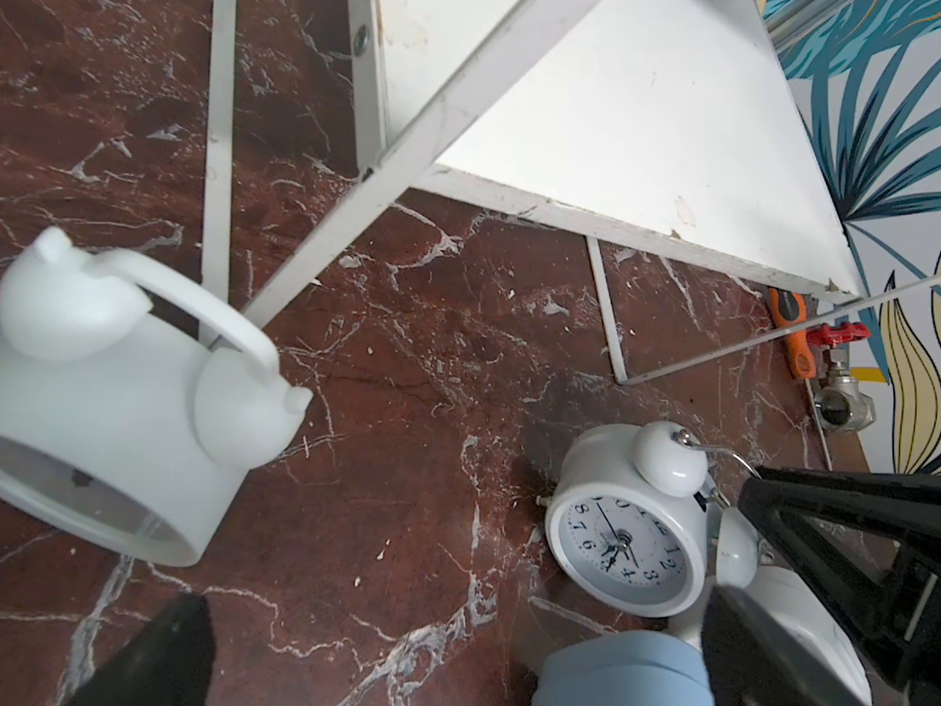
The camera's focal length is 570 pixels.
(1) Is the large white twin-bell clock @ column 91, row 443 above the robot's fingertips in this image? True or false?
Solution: true
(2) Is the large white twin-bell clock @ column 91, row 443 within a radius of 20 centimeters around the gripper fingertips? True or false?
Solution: true
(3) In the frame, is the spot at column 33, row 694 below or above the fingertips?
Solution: below
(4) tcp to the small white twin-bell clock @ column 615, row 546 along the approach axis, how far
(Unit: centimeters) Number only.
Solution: 15.5
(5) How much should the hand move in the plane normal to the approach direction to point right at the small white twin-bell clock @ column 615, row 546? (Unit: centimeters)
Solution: 8.6 to the right; 16.8 down
